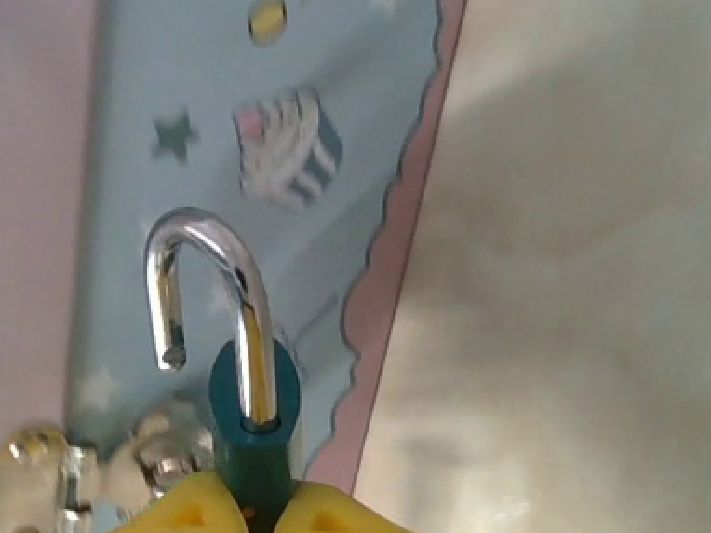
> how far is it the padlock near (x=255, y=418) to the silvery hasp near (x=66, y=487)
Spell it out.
Three centimetres
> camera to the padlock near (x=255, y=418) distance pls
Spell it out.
Nine centimetres
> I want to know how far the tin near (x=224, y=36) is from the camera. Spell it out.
Nine centimetres
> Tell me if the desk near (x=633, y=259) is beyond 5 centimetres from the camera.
Yep
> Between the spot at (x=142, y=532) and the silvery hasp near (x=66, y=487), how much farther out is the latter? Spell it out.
Two centimetres
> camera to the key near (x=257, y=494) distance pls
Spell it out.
Nine centimetres
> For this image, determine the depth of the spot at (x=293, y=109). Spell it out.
Ten centimetres
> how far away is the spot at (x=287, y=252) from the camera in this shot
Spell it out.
Eleven centimetres
